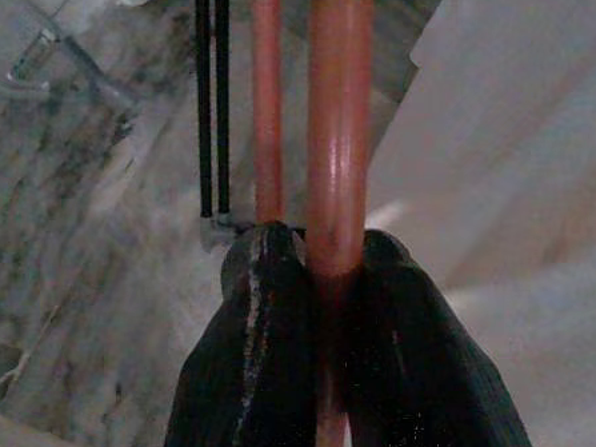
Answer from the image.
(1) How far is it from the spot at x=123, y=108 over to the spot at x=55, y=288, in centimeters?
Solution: 35.6 centimeters
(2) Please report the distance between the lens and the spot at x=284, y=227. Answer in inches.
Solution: 3.5 inches
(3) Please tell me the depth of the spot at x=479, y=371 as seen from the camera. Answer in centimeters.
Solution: 6.3 centimeters
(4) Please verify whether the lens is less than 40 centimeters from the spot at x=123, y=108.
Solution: no
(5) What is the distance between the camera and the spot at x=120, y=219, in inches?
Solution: 34.2 inches
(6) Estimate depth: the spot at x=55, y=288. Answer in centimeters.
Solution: 80.9 centimeters
